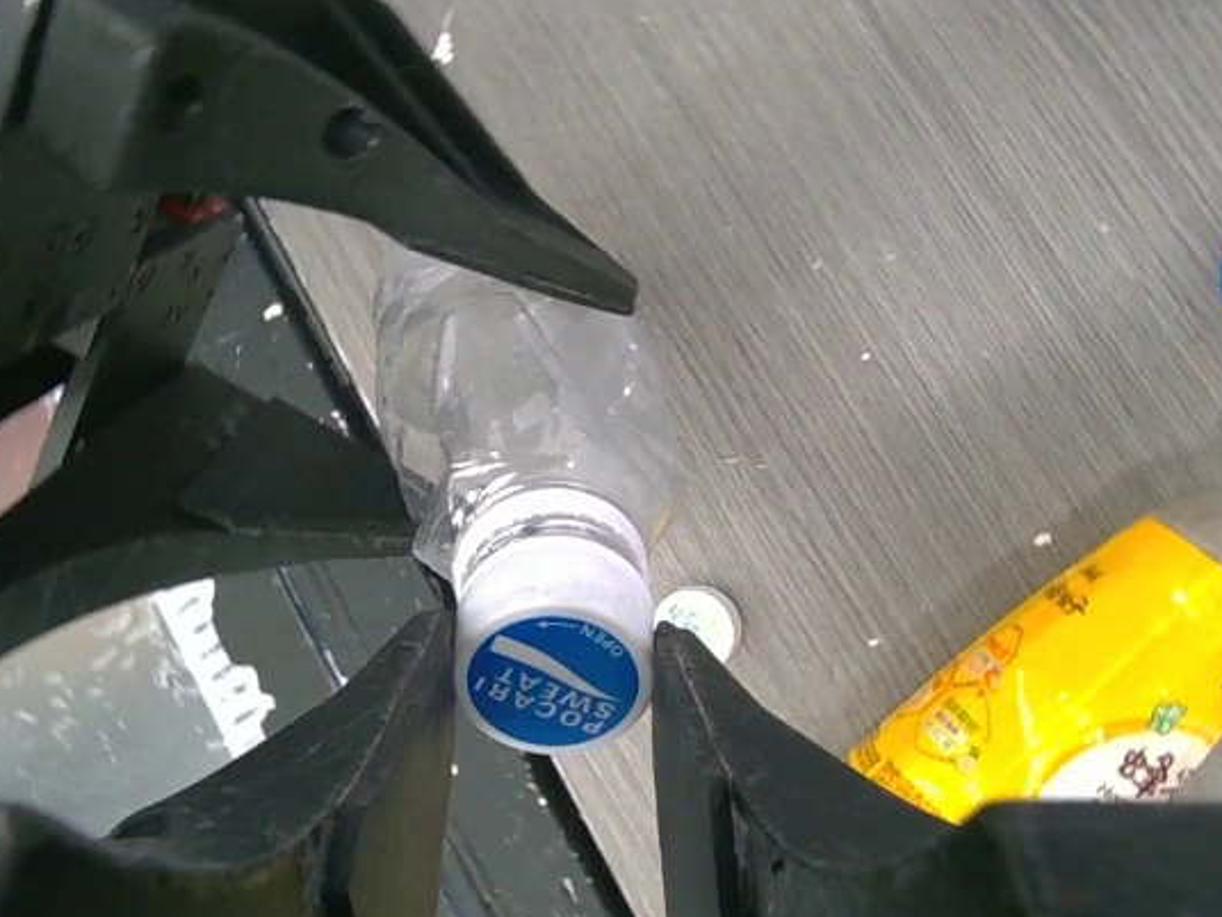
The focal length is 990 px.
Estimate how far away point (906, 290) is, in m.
0.32
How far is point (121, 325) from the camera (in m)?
0.18
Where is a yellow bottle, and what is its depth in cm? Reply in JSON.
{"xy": [1081, 708], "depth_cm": 26.0}
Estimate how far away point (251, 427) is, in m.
0.22
